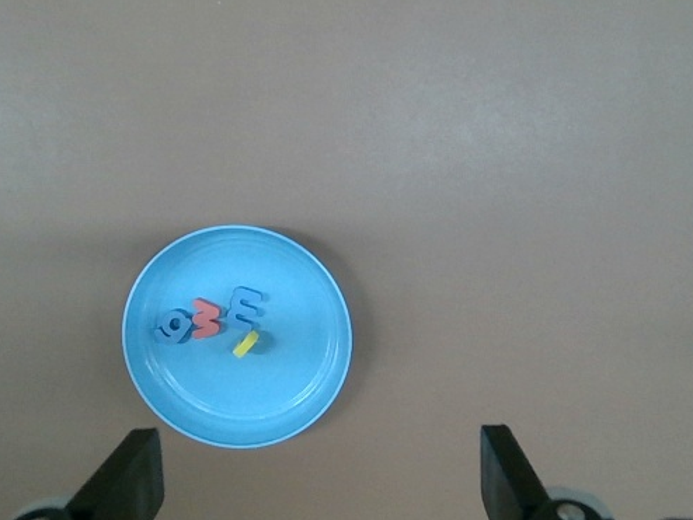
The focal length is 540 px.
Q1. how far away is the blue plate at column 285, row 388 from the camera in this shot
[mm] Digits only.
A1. 495

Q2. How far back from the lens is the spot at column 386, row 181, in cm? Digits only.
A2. 46.8

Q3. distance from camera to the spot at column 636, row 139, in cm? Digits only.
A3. 45.4

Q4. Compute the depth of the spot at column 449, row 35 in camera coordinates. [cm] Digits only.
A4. 44.8

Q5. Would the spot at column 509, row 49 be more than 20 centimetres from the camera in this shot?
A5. yes

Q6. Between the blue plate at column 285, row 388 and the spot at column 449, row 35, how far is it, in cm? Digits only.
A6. 34.0

